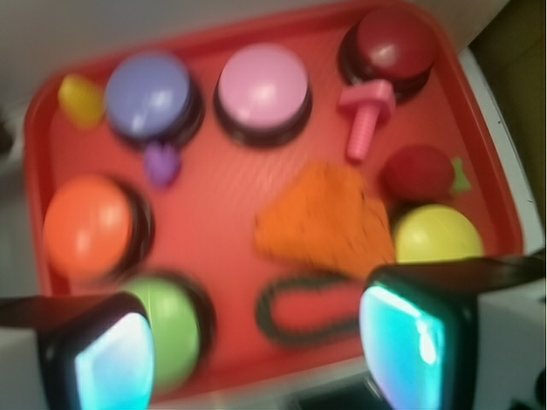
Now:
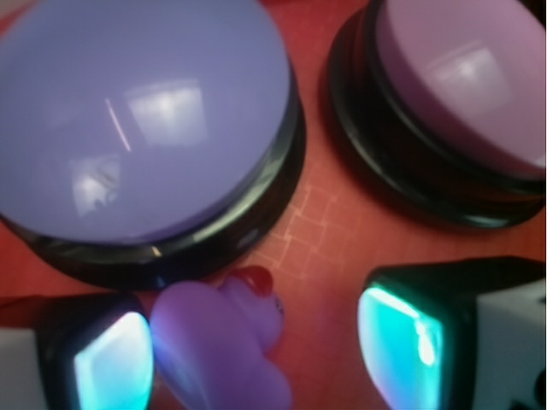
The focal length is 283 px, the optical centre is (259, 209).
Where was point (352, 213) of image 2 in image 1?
[226, 148]
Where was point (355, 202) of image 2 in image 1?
[228, 144]
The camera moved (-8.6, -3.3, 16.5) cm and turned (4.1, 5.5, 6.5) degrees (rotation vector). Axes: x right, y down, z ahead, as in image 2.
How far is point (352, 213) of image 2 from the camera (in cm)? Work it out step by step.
Match in image 1: (226, 148)
Lens distortion: small
Without the rotation = (226, 148) rotated by (-4.1, -5.5, -6.5) degrees = (193, 174)
Disparity in x = 193 - 352 = -159 px
Pixels from centre = 193 - 259 = -66 px
Depth = (focal length · move right - pixels from centre · move ahead) / disparity = (283 · (-8.6) - (-66) · 16.5) / (-159) = (-2433.8 - (-1089)) / (-159) = -1344.8 / (-159) = 8.5 cm
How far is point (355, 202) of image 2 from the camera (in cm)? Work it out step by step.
Match in image 1: (228, 144)
Lens distortion: small
Without the rotation = (228, 144) rotated by (-4.1, -5.5, -6.5) degrees = (195, 170)
Disparity in x = 195 - 355 = -160 px
Pixels from centre = 195 - 259 = -64 px
Depth = (focal length · move right - pixels from centre · move ahead) / disparity = (283 · (-8.6) - (-64) · 16.5) / (-160) = (-2433.8 - (-1056)) / (-160) = -1377.8 / (-160) = 8.6 cm
